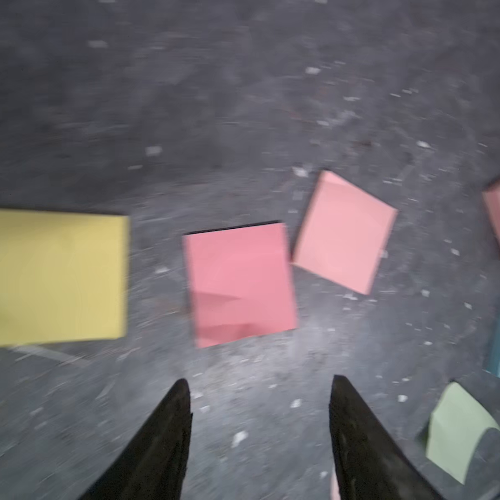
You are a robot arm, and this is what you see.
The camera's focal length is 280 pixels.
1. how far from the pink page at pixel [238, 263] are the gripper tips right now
Around 12.1 cm, I'd say.
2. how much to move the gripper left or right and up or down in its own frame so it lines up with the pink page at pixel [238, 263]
You'd move 1.7 cm left and 2.2 cm down.
